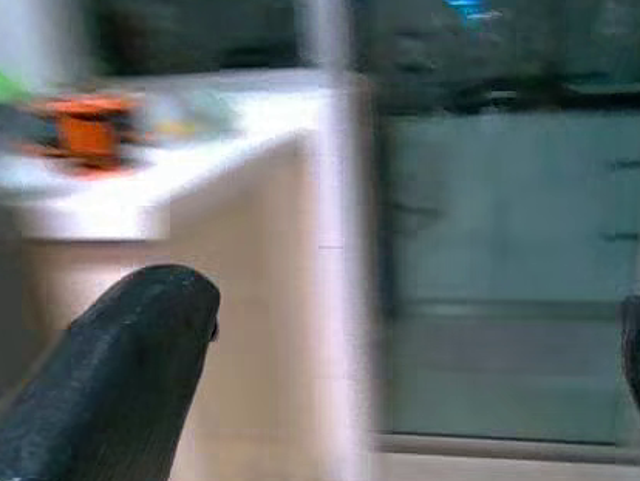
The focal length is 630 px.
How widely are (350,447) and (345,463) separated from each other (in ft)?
0.117

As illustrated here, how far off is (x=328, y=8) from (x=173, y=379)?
101.1 cm

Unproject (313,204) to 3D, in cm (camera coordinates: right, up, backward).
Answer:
(-1.0, 6.0, -106.7)

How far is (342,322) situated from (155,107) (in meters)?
0.478

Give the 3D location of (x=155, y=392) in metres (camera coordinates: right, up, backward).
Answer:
(-0.020, -0.018, -0.077)

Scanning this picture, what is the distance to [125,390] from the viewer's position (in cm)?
7.2

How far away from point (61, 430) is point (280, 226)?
0.902 m

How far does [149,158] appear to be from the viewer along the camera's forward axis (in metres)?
0.869

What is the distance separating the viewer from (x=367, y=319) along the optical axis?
1130 mm

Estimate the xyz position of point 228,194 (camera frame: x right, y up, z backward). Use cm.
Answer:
(-11.5, 5.9, -80.9)

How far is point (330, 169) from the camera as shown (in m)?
1.043

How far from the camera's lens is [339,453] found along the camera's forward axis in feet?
3.892

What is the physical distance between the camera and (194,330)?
9.3cm

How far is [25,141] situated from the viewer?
859mm

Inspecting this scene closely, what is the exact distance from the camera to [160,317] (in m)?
0.085

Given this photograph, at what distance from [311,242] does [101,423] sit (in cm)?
101.2

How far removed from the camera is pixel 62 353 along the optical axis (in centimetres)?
7.3
